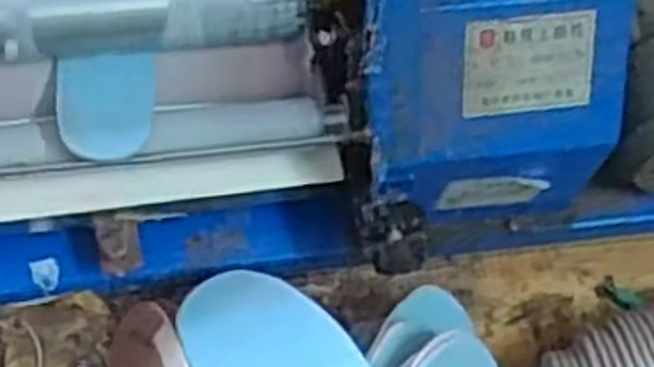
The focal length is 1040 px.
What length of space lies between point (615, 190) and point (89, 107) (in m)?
0.36

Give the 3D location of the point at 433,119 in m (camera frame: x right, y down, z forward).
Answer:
(0.062, -0.037, 0.611)

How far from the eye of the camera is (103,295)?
70.8 centimetres

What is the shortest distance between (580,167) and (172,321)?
0.28 m

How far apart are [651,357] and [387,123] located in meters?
0.24

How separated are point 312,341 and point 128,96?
184 mm

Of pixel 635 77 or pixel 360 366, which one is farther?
pixel 635 77

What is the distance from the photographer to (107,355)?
0.70 metres

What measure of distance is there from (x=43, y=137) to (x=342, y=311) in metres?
0.24

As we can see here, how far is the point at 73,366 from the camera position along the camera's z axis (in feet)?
2.28

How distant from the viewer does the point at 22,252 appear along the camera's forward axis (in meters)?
0.68

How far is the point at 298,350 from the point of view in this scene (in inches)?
24.30

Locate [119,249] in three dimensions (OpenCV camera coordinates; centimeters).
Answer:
(-13.2, 4.2, 65.1)

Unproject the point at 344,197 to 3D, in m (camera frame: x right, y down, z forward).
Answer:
(0.012, 0.010, 0.712)

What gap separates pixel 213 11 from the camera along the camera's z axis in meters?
0.61

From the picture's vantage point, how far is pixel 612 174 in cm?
71.0

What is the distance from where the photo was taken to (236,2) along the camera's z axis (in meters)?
0.61

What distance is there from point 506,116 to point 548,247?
0.613 feet

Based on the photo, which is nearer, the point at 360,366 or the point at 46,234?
the point at 360,366

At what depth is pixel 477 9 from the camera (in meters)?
0.59
